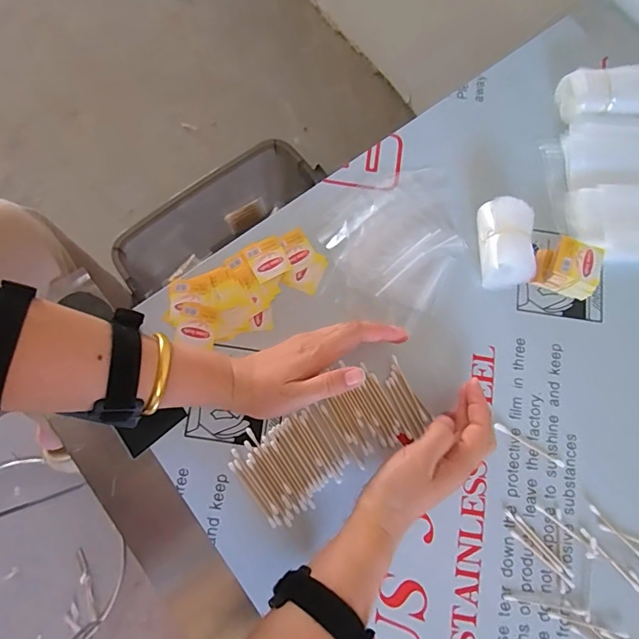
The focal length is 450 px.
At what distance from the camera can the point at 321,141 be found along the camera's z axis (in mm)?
990

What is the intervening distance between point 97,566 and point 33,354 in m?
0.70

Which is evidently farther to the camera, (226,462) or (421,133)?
(421,133)

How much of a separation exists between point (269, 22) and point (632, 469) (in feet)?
3.58

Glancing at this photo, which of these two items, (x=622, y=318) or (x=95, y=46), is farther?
(x=95, y=46)

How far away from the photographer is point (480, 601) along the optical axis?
405mm

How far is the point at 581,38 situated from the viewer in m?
0.52

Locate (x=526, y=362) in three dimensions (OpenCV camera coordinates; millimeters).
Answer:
(208, 43, 452)

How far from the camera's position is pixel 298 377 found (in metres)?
0.37

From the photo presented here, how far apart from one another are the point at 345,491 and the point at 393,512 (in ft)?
0.29

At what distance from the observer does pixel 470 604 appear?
0.40 metres

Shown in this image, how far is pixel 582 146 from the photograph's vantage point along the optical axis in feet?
1.59

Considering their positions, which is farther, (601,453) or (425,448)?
(601,453)

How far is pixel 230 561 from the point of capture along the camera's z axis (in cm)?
41.0

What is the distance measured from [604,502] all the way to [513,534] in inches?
3.72

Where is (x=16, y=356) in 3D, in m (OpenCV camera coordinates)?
(-0.193, 0.024, 0.289)

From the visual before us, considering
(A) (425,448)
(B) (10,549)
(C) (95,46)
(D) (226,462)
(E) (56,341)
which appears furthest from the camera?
(C) (95,46)

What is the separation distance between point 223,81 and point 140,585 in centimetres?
103.6

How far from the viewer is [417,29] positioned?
90.1 centimetres

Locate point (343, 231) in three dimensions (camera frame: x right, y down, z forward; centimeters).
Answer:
(2.5, -9.1, 47.2)

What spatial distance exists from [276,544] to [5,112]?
3.527ft

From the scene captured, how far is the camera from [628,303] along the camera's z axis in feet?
1.52

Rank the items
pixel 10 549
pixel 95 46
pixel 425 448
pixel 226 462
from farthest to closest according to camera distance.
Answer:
pixel 95 46 → pixel 10 549 → pixel 226 462 → pixel 425 448
